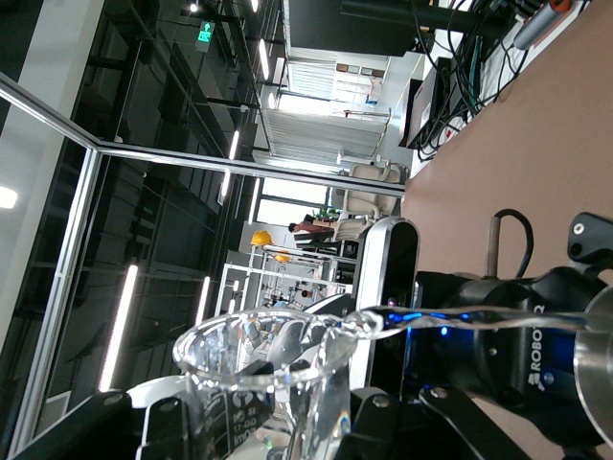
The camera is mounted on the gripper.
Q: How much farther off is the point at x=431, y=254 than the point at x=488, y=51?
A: 15.9 centimetres.
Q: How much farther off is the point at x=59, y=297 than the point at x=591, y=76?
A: 81.3 centimetres.
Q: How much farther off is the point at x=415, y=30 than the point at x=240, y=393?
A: 78.6 centimetres.
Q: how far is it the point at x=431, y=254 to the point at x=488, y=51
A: 46.9 centimetres.
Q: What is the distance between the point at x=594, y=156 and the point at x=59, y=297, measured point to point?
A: 147.7 centimetres.
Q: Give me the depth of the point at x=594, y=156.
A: 41.6 centimetres.
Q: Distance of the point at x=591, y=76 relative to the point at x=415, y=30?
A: 54.0 centimetres.
